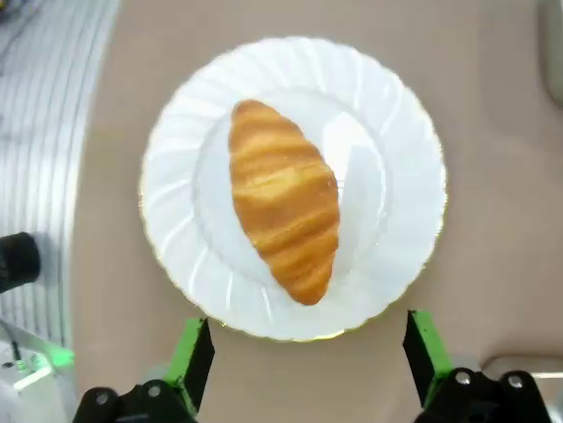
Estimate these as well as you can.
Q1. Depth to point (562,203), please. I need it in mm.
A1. around 233 mm

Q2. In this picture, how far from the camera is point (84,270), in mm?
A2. around 286 mm

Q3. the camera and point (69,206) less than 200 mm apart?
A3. no

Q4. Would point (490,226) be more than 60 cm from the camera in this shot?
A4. no

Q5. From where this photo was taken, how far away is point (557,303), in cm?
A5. around 23.9 cm

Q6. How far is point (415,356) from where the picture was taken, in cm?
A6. around 11.5 cm

